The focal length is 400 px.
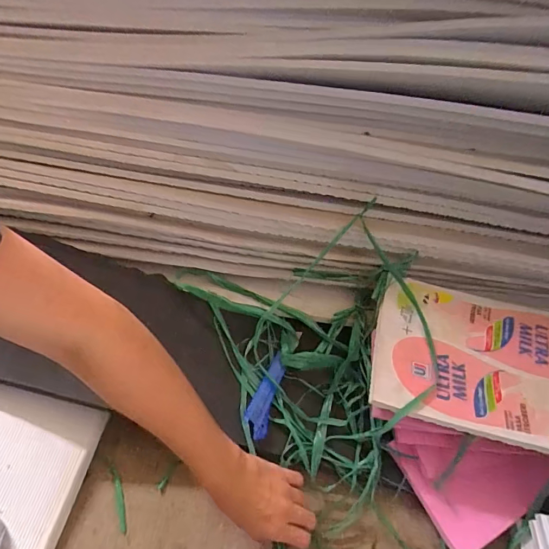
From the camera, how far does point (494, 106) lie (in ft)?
1.603

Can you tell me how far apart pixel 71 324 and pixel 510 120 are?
21.16 inches

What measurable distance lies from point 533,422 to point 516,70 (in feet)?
1.319

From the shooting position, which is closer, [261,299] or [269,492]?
[269,492]

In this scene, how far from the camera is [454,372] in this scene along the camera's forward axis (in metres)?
0.484

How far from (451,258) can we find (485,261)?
0.047 meters

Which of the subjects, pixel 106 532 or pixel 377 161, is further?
pixel 377 161

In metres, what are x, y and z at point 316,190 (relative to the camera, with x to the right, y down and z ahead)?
(0.063, -0.127, 0.603)

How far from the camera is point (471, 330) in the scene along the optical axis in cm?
52.4

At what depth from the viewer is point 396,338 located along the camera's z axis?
507mm

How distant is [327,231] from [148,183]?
0.988 feet

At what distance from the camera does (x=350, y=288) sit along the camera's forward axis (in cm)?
60.0

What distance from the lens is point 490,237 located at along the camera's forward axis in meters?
0.588

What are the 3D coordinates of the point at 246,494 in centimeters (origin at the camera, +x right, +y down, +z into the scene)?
(-2.8, 21.4, 38.7)

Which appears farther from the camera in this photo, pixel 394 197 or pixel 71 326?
pixel 394 197

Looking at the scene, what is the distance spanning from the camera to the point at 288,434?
48.6 cm

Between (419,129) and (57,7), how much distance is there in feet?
2.012

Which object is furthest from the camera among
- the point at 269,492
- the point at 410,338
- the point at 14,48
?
the point at 14,48

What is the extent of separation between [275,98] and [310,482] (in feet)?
1.695

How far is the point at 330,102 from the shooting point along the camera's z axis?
55.9 cm

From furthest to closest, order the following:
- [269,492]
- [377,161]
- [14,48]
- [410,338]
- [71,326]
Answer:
[14,48] → [377,161] → [410,338] → [269,492] → [71,326]

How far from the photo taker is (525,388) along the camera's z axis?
47.6 cm

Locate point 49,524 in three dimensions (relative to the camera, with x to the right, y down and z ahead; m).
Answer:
(-0.239, 0.266, 0.422)
